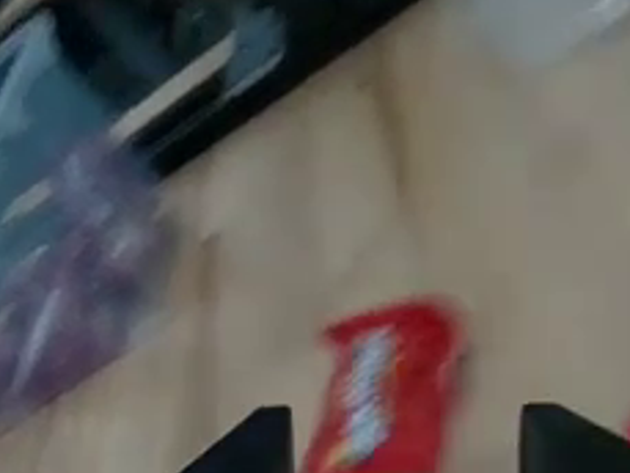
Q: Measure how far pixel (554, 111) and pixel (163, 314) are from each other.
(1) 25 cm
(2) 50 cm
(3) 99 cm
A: (1) 25 cm
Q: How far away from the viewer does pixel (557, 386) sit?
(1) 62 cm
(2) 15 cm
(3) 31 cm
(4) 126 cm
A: (3) 31 cm
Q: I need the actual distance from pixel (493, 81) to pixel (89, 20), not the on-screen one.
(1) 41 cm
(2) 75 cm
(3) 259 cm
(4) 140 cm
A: (3) 259 cm
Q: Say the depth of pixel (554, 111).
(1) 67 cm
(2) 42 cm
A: (2) 42 cm
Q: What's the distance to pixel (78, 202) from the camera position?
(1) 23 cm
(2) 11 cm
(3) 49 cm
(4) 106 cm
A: (3) 49 cm
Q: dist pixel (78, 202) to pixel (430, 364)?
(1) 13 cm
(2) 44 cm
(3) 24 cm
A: (3) 24 cm
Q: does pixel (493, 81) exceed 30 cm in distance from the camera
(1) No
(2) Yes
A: (2) Yes
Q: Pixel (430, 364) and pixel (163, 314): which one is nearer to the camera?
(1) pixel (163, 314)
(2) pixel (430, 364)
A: (2) pixel (430, 364)
